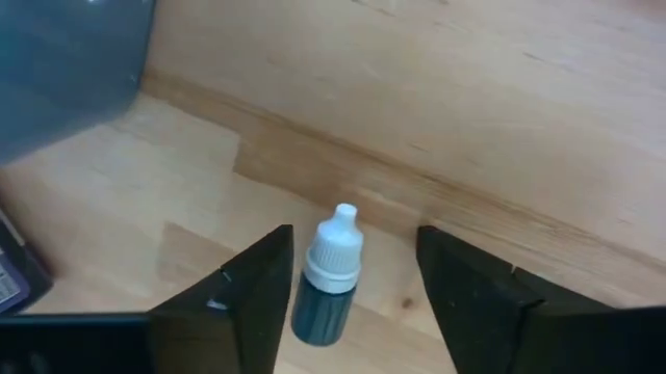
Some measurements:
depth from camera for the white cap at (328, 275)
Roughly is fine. Maybe 10 cm.
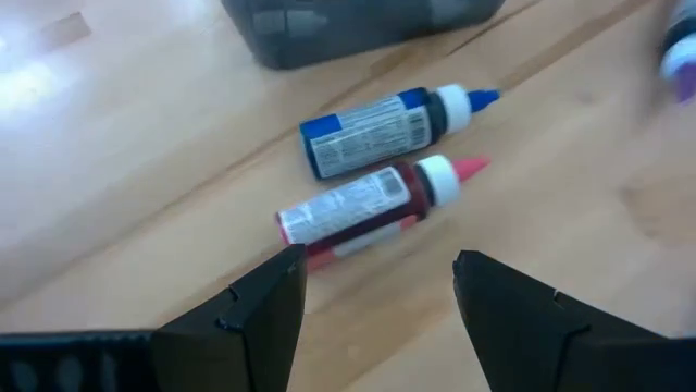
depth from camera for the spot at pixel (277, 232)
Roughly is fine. Maybe 21 cm.
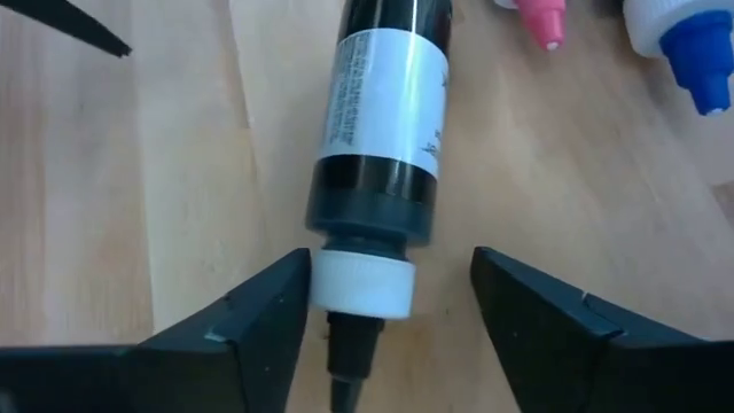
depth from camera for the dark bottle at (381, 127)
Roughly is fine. Maybe 9 cm.
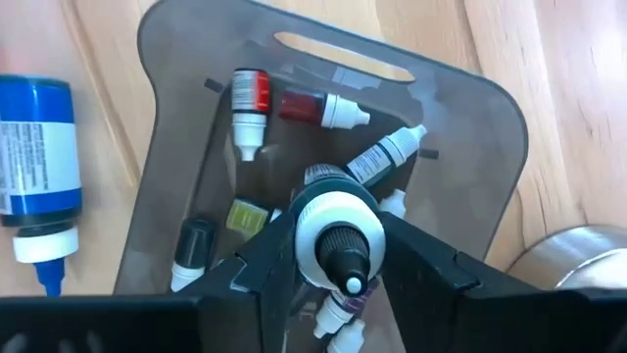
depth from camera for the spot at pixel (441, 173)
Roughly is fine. Maybe 19 cm.
